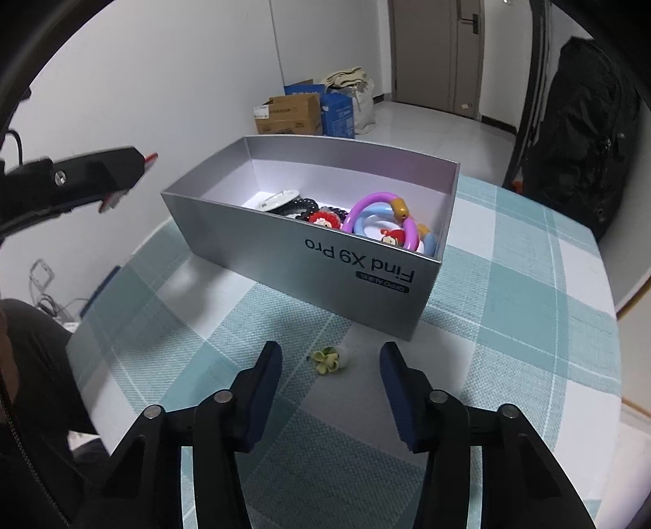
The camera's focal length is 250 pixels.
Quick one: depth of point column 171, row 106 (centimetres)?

Approx. 60cm.

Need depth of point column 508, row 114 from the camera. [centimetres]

Approx. 137cm.

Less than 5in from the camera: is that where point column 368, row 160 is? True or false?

False.

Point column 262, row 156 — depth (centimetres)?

Approx. 20cm.

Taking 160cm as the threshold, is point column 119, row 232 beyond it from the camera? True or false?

False.

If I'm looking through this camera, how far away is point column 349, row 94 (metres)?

Approx. 1.07m.

